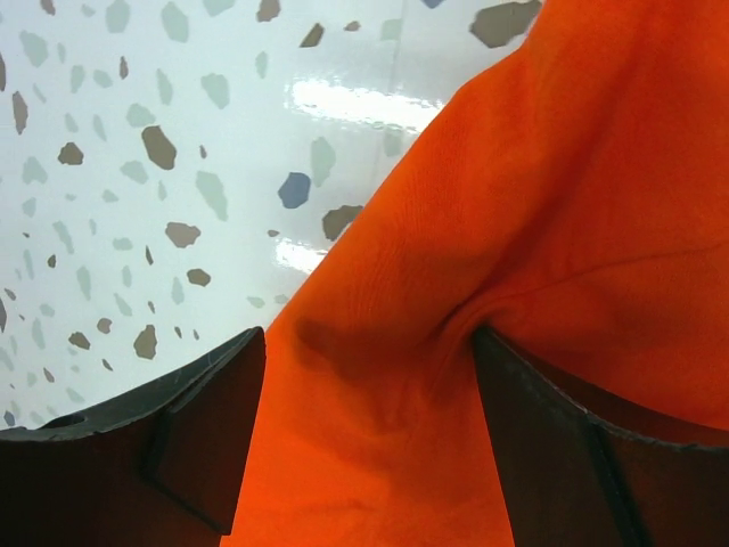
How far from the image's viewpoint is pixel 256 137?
0.555 ft

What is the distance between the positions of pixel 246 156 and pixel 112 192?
84mm

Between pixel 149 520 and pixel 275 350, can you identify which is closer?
pixel 149 520

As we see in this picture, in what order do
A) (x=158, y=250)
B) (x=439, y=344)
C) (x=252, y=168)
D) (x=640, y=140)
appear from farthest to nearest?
(x=158, y=250) → (x=252, y=168) → (x=439, y=344) → (x=640, y=140)

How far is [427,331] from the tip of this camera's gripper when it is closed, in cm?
2.0

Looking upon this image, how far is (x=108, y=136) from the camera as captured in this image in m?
0.202

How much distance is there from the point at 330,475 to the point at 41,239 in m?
0.208

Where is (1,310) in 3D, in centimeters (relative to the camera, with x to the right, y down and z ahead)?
(-24.1, 1.9, 28.7)

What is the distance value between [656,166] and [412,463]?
119 millimetres

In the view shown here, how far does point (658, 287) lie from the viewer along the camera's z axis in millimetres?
118

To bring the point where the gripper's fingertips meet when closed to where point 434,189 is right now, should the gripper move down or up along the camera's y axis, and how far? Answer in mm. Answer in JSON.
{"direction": "up", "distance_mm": 44}

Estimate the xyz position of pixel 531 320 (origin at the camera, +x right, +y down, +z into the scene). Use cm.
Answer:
(4.7, 1.2, 13.5)

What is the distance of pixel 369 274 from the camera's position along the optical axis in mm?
138

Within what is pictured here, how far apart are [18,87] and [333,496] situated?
245 mm

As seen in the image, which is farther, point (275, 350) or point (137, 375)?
point (137, 375)

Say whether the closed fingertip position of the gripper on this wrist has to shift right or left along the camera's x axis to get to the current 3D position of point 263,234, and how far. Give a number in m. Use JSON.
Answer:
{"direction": "left", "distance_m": 0.043}

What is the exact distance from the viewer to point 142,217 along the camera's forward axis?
208mm

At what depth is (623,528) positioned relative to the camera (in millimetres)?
65

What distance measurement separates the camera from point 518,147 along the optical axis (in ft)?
0.387

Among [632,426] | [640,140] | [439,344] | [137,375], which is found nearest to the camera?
[632,426]

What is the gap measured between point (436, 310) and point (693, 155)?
78 millimetres

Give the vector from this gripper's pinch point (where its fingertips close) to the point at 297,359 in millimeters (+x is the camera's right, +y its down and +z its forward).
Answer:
(-26, 10, 11)

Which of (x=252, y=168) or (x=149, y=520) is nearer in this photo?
(x=149, y=520)

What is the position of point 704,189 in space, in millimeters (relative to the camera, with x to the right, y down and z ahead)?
(83, -23, 110)

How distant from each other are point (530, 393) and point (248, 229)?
0.425 ft

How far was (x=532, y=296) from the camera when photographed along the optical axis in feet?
0.438

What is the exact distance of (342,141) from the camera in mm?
155
